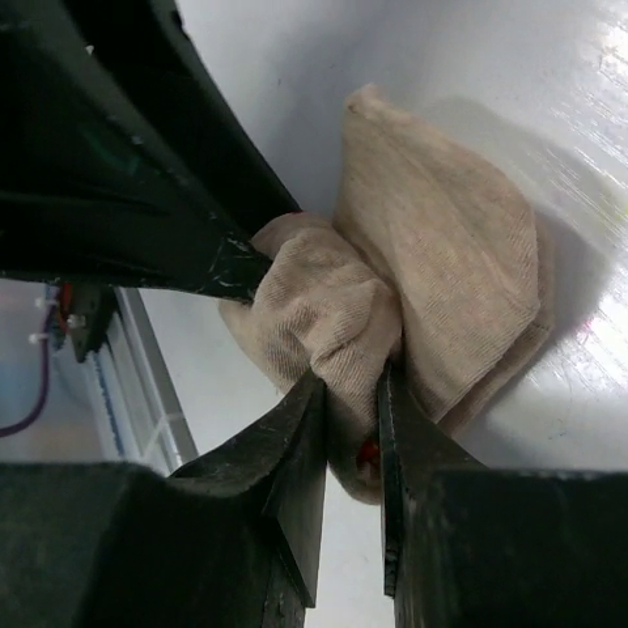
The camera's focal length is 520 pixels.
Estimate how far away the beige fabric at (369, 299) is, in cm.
13.8
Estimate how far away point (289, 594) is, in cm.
7.9
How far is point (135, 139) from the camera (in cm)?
12.5
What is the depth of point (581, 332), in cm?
11.9
